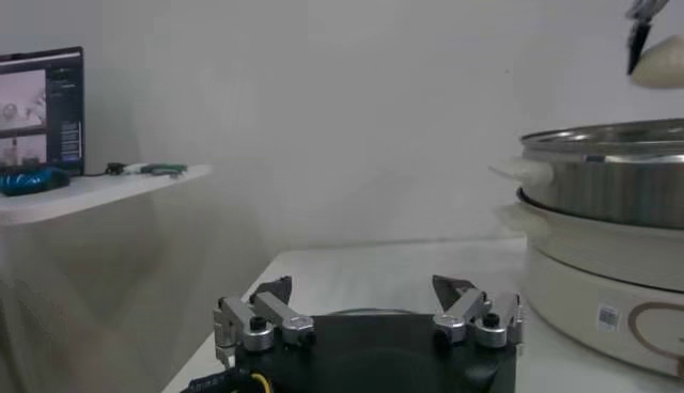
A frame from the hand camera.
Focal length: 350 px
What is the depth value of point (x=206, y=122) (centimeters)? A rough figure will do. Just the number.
75

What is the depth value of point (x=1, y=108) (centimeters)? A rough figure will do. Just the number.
69

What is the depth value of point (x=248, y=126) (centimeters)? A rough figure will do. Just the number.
74

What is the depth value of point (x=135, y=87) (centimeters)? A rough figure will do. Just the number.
76

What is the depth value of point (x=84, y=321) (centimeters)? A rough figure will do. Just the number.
91

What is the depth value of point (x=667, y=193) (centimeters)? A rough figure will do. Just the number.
28

